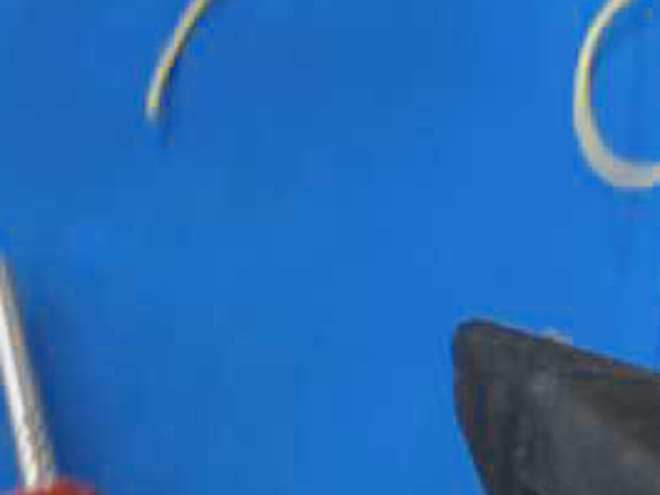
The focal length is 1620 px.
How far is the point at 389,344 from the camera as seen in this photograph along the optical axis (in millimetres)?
411

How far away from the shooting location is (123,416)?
385 mm

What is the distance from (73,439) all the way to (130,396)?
19 millimetres

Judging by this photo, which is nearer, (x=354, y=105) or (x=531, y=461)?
(x=531, y=461)

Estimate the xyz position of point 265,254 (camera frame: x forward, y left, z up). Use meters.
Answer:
(0.427, 0.017, -0.002)

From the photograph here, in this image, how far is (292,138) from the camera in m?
0.459

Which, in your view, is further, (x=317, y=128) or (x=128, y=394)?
(x=317, y=128)

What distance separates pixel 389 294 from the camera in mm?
423

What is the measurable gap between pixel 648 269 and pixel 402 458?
0.096 meters

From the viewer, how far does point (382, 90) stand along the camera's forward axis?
0.477 m

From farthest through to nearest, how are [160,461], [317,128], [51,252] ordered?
[317,128]
[51,252]
[160,461]

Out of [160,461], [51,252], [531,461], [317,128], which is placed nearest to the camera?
[531,461]

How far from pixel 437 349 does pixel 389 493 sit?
0.155 feet

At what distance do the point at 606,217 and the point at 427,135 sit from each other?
56mm

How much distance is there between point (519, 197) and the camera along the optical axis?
17.84 inches

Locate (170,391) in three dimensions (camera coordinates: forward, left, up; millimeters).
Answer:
(393, 39, -35)

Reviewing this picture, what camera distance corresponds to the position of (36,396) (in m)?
0.375

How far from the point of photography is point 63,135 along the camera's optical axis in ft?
1.468

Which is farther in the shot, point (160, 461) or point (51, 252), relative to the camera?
point (51, 252)

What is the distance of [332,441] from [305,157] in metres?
0.097

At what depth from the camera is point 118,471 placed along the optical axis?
374 mm

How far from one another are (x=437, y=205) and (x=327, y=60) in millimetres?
64

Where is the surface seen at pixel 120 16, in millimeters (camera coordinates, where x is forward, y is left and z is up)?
(485, 63, 70)
